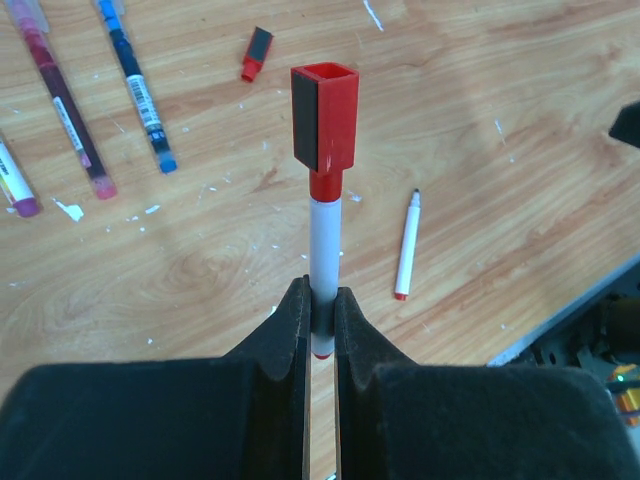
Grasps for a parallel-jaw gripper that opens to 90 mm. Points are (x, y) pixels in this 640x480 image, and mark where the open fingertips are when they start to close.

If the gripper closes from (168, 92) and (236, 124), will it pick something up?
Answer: No

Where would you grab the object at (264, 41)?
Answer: [[229, 47], [278, 71]]

